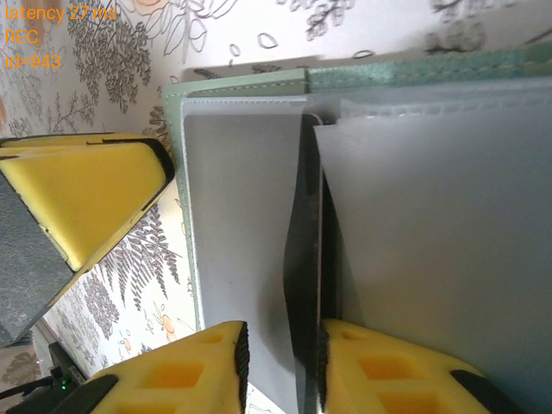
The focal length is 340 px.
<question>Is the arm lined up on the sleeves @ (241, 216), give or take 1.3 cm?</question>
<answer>no</answer>
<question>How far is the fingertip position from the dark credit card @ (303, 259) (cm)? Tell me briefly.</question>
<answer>It measures 2.3 cm.</answer>
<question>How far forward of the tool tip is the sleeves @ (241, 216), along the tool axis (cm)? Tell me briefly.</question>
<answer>2.5 cm or so.</answer>
